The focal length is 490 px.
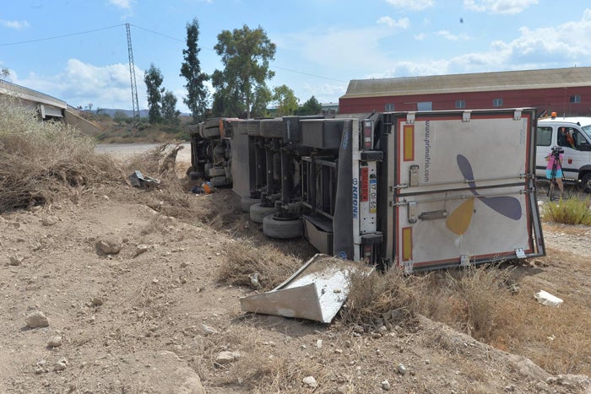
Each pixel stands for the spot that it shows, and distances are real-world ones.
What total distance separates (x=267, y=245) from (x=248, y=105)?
158 feet

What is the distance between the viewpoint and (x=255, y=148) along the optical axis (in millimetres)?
9211

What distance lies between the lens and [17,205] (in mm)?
7617

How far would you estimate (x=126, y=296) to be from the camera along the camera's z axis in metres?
4.73

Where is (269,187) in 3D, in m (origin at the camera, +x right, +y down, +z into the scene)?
(-0.43, -0.16, 8.31)

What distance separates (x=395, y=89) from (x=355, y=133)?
46320mm

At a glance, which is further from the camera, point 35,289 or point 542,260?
point 542,260

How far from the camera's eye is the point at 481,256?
6.13 m

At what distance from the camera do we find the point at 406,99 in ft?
149

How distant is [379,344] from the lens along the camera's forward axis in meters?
3.57

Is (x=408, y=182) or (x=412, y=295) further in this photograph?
(x=408, y=182)

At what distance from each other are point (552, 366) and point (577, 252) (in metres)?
4.45

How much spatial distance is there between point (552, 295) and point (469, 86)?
44592 millimetres

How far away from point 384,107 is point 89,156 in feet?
132

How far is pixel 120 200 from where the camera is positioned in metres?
8.51

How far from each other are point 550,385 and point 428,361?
0.76 m

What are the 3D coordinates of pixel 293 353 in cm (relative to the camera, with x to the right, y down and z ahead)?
(-1, 110, 346)

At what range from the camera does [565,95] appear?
39844mm

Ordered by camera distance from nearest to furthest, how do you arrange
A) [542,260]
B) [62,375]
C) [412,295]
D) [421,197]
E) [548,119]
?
[62,375] < [412,295] < [421,197] < [542,260] < [548,119]

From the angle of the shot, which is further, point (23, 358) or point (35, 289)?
point (35, 289)

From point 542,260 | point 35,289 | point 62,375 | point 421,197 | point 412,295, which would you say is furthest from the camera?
point 542,260

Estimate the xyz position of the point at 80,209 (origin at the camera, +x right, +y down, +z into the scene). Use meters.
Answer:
(-3.38, 0.20, 7.75)

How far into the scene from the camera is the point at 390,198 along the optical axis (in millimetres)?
5539
